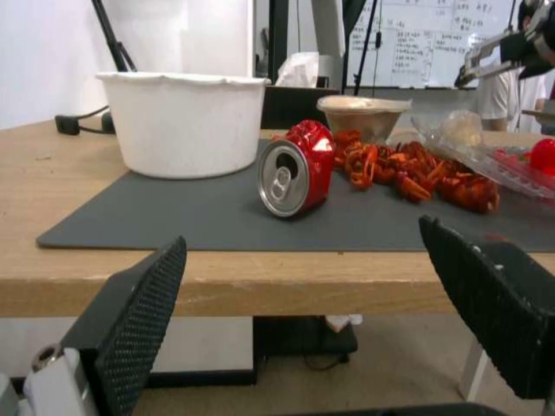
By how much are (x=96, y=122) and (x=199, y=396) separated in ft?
2.547

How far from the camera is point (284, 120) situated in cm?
69.5

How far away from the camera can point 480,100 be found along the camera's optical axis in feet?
5.734

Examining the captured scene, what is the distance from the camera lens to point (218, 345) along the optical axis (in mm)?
1039

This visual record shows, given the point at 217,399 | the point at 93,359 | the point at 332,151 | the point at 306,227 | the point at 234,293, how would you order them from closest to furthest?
the point at 93,359, the point at 234,293, the point at 306,227, the point at 332,151, the point at 217,399

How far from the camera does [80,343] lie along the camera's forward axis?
0.211ft

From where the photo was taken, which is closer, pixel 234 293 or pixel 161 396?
pixel 234 293

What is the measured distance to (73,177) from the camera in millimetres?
342

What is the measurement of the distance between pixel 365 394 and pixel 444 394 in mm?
317

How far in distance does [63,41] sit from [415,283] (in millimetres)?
888

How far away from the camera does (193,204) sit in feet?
0.931

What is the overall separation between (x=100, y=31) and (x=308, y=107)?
1.781ft

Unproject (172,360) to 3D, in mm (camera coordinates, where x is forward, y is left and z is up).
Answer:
(1046, 392, -417)

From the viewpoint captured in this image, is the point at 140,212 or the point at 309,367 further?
the point at 309,367

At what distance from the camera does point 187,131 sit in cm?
32.0

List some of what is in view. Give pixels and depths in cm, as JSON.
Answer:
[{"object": "crushed red can", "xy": [296, 169], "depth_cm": 25.1}]

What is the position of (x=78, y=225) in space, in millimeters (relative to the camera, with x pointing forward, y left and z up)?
(236, 169, -8)

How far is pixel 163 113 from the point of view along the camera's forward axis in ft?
1.012
